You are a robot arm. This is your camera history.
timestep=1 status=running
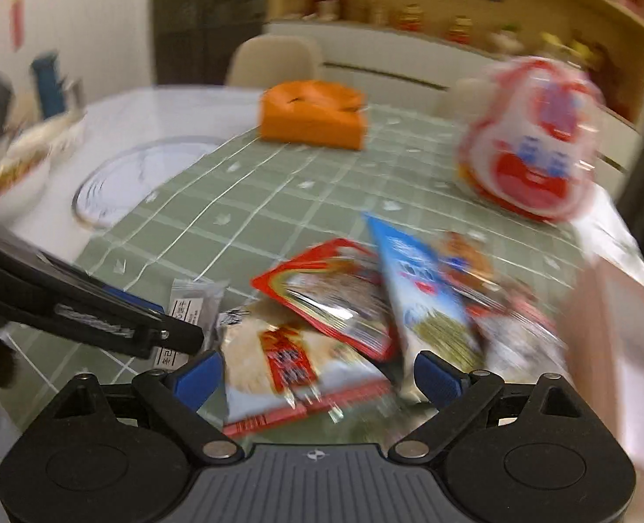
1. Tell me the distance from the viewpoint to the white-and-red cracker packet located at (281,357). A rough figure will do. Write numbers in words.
seventeen centimetres
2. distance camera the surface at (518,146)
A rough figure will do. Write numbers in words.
thirty-one centimetres
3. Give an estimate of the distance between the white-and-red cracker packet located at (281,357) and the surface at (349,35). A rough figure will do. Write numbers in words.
one hundred thirty-seven centimetres
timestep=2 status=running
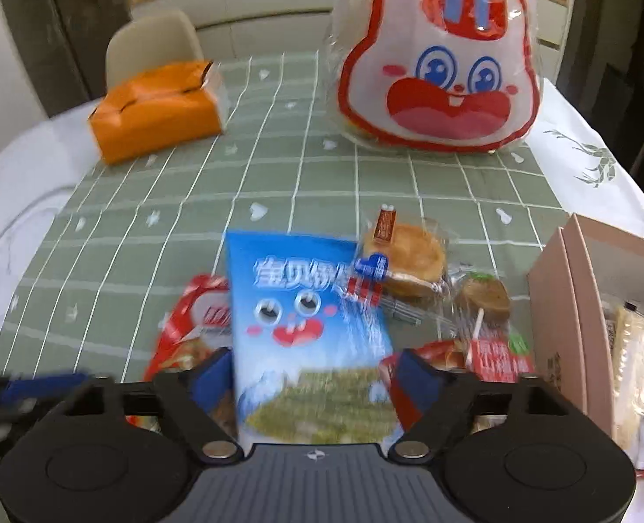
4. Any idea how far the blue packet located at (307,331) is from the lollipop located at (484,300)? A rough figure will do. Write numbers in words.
eleven centimetres
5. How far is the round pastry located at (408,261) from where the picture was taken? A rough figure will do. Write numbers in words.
nineteen centimetres
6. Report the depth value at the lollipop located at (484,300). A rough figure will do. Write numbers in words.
eighteen centimetres
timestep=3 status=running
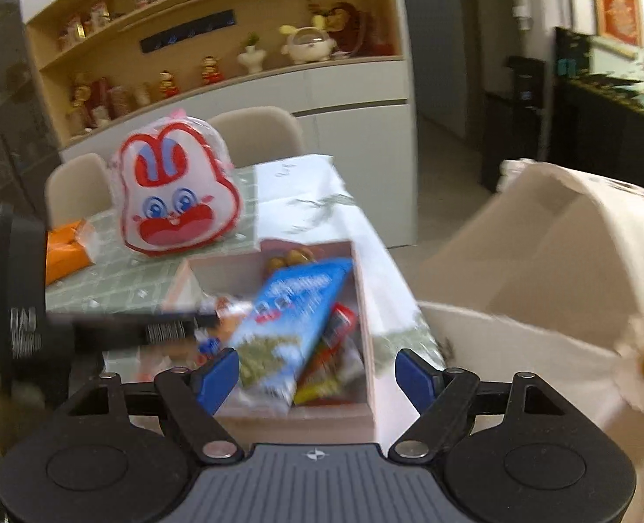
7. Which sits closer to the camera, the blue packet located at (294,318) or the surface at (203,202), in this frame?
the blue packet located at (294,318)
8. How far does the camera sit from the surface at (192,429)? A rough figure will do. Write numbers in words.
six centimetres
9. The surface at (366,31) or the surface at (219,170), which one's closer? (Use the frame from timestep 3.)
the surface at (219,170)
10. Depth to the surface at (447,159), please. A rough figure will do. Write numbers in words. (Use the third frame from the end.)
forty-seven centimetres
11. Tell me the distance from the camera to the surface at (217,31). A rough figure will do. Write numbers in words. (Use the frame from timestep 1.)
one hundred twenty-eight centimetres
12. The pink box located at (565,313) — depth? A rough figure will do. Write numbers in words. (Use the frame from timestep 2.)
fourteen centimetres
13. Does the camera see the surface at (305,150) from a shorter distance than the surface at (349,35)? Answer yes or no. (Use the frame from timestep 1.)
yes
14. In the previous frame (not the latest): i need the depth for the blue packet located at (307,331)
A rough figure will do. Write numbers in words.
sixteen centimetres
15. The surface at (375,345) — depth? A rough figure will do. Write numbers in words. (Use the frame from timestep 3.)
thirty-one centimetres
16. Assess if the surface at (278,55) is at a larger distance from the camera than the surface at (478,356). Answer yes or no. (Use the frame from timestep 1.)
yes
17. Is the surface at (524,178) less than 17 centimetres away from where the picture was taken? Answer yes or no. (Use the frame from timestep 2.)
no
